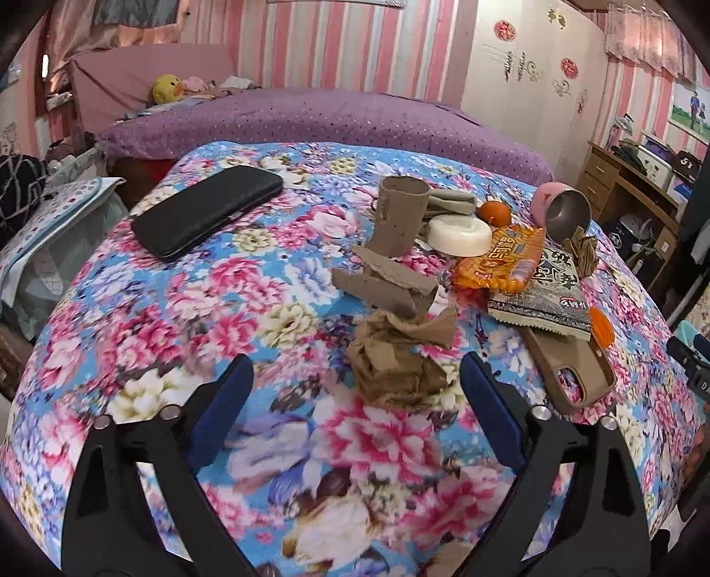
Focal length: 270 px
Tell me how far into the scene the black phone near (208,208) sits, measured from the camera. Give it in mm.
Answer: Approximately 213 mm
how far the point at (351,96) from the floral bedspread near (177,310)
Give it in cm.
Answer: Approximately 169.7 cm
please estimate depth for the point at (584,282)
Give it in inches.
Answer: Approximately 8.9 in
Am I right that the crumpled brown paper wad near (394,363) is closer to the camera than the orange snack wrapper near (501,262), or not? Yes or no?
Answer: Yes
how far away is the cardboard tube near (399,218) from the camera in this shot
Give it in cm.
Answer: Approximately 19.2 cm
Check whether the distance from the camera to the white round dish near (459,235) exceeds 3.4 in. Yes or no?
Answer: Yes
